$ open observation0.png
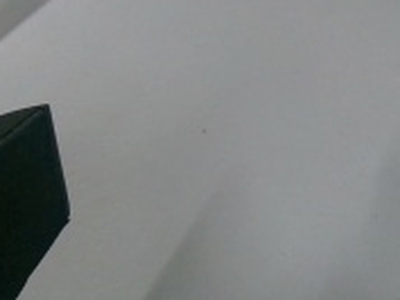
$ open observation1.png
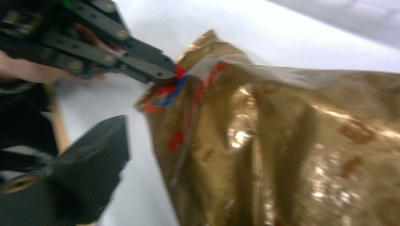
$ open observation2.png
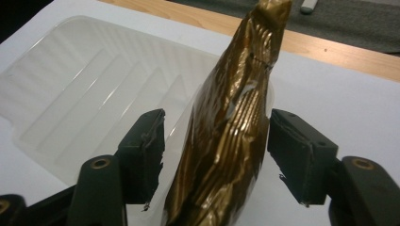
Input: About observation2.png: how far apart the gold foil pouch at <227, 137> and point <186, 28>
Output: roughly 11.5 inches
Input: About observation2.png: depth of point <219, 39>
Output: roughly 11.9 inches
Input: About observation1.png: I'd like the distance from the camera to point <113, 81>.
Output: roughly 8.5 inches
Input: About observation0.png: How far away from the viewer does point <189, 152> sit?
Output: roughly 6.0 inches
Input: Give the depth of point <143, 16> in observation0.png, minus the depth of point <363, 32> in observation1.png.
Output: 2.3 inches
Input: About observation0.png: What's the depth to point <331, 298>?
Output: roughly 4.8 inches
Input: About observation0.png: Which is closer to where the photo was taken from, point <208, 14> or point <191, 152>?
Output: point <191, 152>
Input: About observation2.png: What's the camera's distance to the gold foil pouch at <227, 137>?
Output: roughly 2.8 inches
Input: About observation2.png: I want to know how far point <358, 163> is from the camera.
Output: roughly 2.6 inches
